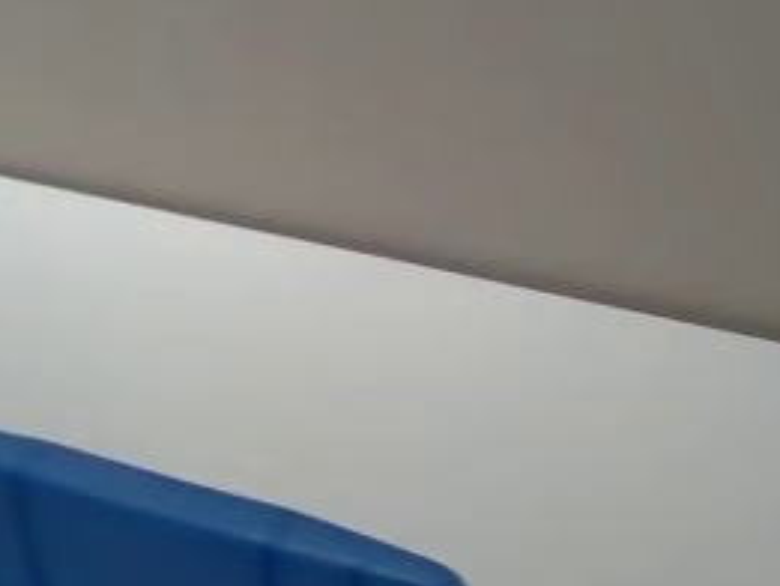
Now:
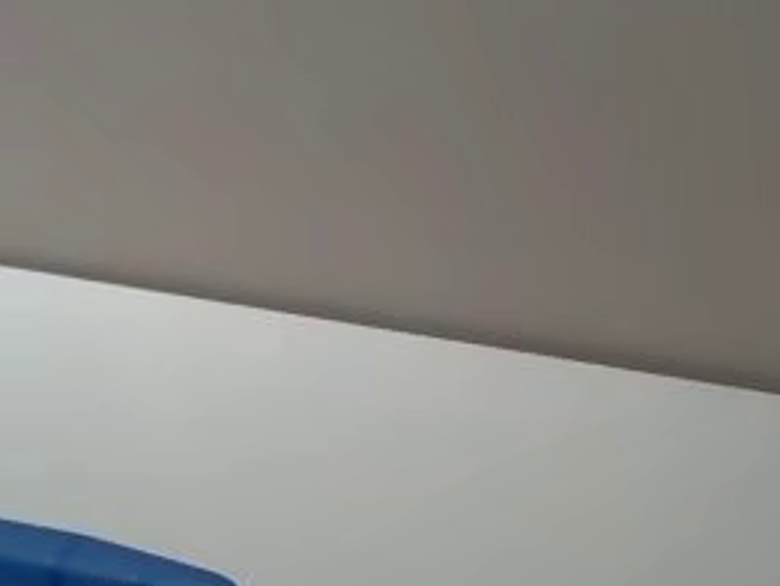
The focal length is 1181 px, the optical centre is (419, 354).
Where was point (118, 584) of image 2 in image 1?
[334, 566]
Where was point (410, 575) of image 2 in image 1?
[610, 565]
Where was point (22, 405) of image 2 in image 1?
[205, 361]
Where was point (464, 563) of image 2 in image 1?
[667, 556]
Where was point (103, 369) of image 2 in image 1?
[285, 328]
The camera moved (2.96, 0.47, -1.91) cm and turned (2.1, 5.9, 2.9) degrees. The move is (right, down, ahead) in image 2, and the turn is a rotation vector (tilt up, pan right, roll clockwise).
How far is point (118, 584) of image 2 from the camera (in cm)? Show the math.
Match in image 1: (334, 566)
Lens distortion: small
Corrected for the turn = (334, 566) rotated by (-2.1, -5.9, -2.9) degrees = (222, 621)
Shift in x = 222 − 118 = 104 px
Pixels from centre = 222 − 419 = -197 px
Depth = (focal length × move right − pixels from centre × move ahead) ÷ shift = (1181 × 2.96 − (-197) × (-1.91)) ÷ 104 = (3495.76 − 376.27) ÷ 104 = 3119.49 ÷ 104 = 30.0 cm
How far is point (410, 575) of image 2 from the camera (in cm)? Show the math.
Match in image 1: (610, 565)
Lens distortion: small
Corrected for the turn = (610, 565) rotated by (-2.1, -5.9, -2.9) degrees = (499, 600)
Shift in x = 499 − 410 = 89 px
Pixels from centre = 499 − 419 = 80 px
Depth = (focal length × move right − pixels from centre × move ahead) ÷ shift = (1181 × 2.96 − 80 × (-1.91)) ÷ 89 = (3495.76 − (-152.8)) ÷ 89 = 3648.56 ÷ 89 = 41.0 cm
